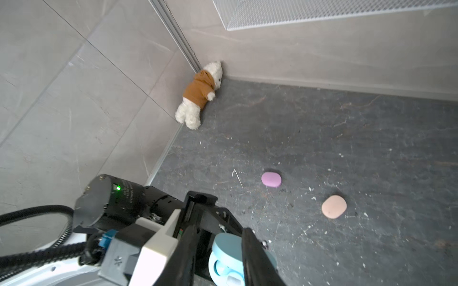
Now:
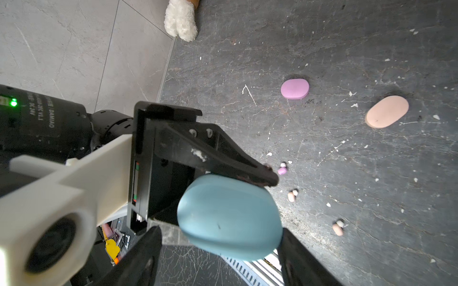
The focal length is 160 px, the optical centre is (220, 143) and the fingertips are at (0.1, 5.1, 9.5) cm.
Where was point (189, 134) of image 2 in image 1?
[216, 214]
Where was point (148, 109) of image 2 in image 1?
[195, 196]
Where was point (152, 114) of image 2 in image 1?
[196, 199]
